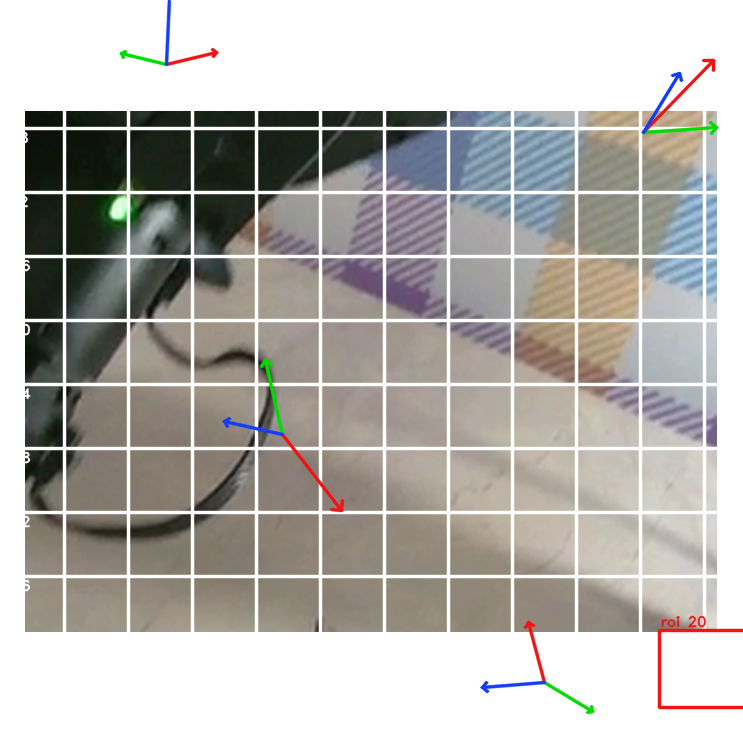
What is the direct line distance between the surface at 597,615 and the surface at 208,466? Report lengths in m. 0.230 meters
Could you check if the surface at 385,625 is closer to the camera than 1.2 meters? yes
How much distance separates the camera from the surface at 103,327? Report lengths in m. 0.222 meters
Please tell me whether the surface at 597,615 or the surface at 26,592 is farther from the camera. the surface at 597,615
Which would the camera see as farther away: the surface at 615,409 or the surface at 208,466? the surface at 615,409
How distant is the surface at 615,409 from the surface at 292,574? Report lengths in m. 0.340 meters
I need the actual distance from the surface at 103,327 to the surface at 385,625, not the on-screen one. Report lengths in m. 0.310 meters
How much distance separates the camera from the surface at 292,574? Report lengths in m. 0.511 meters
